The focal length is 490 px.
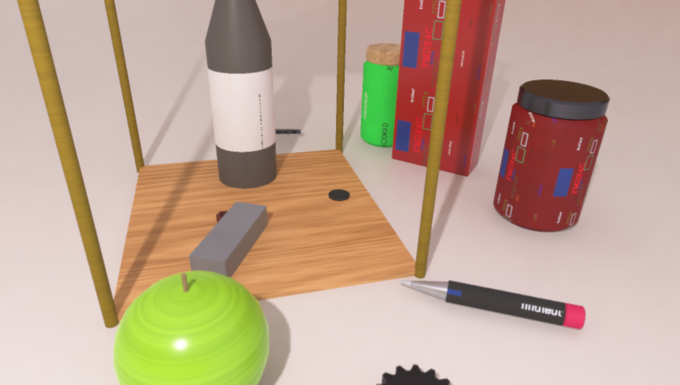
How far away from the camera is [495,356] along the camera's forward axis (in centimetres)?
31.0

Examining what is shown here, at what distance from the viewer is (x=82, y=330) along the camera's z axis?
12.64 inches

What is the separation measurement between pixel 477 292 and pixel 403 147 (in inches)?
9.89

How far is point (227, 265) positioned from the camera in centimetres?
35.4

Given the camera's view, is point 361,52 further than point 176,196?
Yes

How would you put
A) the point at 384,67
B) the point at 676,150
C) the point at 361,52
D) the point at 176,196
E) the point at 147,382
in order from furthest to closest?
the point at 361,52 > the point at 676,150 > the point at 384,67 > the point at 176,196 > the point at 147,382

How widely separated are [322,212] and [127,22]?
1.16 metres

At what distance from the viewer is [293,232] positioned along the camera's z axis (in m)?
0.42

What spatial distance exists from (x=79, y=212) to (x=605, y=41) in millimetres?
1338

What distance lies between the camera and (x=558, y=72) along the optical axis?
37.63 inches

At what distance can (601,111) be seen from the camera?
390mm

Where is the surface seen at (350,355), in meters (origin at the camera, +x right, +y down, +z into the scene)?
(0.006, 0.103, 0.308)

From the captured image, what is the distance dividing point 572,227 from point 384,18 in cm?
118.5

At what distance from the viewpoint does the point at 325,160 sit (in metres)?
0.55

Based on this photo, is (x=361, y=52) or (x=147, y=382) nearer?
(x=147, y=382)

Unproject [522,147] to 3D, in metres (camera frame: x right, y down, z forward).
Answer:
(0.155, -0.038, 0.415)

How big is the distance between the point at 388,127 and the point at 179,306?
39.7cm

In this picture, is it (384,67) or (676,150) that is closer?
(384,67)

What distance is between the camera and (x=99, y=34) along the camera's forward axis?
117.5cm

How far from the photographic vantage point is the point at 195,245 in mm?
400

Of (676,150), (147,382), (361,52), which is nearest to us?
(147,382)

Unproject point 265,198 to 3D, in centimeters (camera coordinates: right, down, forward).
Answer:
(-7.2, 0.6, 47.1)

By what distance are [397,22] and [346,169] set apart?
104.1 centimetres
